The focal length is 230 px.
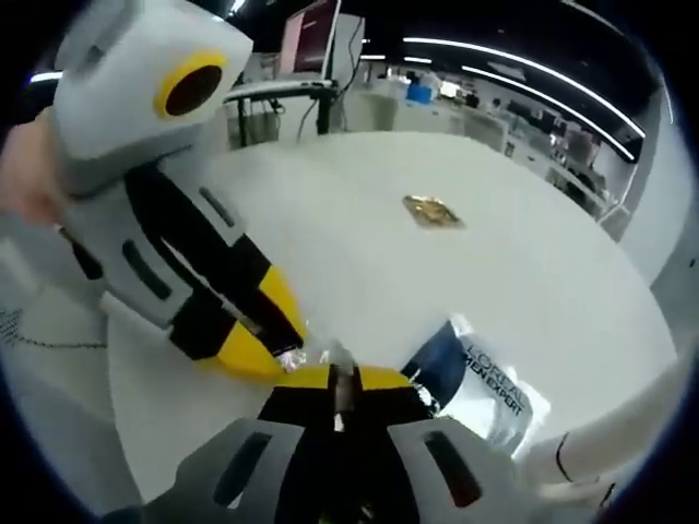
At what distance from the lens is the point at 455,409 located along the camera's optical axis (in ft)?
0.343

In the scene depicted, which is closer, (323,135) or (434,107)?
(323,135)

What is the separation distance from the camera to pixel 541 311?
0.543 ft

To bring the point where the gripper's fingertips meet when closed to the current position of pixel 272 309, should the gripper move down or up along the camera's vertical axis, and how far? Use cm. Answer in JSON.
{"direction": "up", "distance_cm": 3.1}

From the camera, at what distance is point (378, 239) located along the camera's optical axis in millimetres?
217

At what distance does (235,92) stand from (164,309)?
1.535ft

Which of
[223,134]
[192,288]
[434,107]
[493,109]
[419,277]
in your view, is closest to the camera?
[192,288]

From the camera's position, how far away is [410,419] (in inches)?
2.37

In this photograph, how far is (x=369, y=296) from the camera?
169mm

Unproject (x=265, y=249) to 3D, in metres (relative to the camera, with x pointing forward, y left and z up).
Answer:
(0.194, 0.070, 0.012)

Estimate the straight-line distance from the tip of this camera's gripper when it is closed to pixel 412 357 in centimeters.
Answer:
3.2

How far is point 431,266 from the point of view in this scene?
7.76 inches

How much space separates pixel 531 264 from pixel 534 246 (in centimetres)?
5.8

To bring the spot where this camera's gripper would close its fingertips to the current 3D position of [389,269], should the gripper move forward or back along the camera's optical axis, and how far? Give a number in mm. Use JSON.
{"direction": "forward", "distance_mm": 63}

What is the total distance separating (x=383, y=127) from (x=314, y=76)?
9.120ft

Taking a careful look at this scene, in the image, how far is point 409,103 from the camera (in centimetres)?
216.2

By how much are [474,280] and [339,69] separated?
22.22 inches

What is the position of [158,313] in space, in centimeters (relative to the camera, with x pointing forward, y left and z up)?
(6.4, 6.9, -1.9)

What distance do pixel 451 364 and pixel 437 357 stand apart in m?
0.011

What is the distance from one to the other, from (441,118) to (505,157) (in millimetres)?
1690

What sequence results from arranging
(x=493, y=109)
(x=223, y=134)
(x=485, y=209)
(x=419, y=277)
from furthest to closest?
(x=493, y=109) > (x=223, y=134) > (x=485, y=209) > (x=419, y=277)

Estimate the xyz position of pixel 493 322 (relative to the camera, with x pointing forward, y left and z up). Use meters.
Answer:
(0.157, -0.120, -0.048)

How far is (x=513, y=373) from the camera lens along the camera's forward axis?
4.78 inches

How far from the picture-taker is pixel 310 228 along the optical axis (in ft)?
0.722

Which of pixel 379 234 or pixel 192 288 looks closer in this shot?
pixel 192 288

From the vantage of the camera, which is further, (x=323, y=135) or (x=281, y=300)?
(x=323, y=135)

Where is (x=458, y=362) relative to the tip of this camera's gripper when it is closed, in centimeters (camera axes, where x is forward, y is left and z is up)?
(0.0, -6.2, -0.9)
